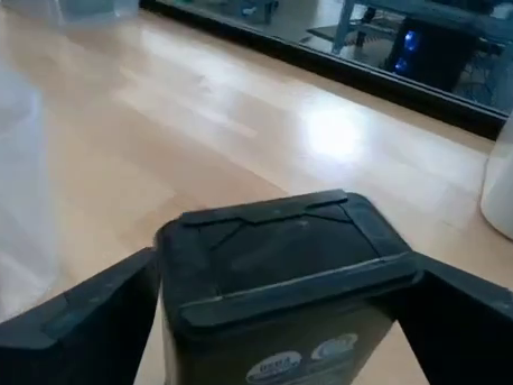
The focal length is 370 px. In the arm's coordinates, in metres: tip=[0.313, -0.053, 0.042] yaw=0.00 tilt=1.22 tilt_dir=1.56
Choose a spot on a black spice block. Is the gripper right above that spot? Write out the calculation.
Black spice block: at (273, 286)
Where the gripper would land: (278, 263)
Error right in the image ≈ -0.006 m
Error up in the image ≈ -0.027 m
Image right, in the arm's axes = (cos(yaw), sin(yaw)) = (cos(0.00), sin(0.00)) = (1.000, 0.000)
Image up, in the arm's axes = (-sin(yaw), cos(yaw)) = (0.000, 1.000)
Move = error right · image right + error up · image up = -0.006 · (1.000, 0.000) + (-0.027) · (0.000, 1.000) = (-0.006, -0.027) m
Target = tip + move = (0.313, -0.053) + (-0.006, -0.027) = (0.307, -0.080) m
Length of the move = √((-0.006)² + (-0.027)²) = 0.028 m
Lined up (within 0.02 m)? 0.028 ≥ 0.02, so no
